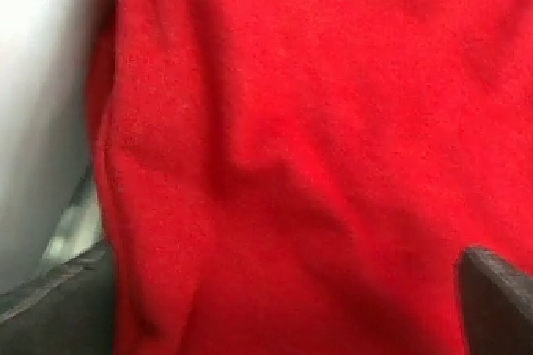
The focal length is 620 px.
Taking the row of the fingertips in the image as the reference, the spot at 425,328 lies below it.
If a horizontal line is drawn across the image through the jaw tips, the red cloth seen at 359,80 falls above it.
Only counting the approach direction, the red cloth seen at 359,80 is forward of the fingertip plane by 6.5 cm.
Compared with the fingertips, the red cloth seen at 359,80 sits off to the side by 1.9 cm right.
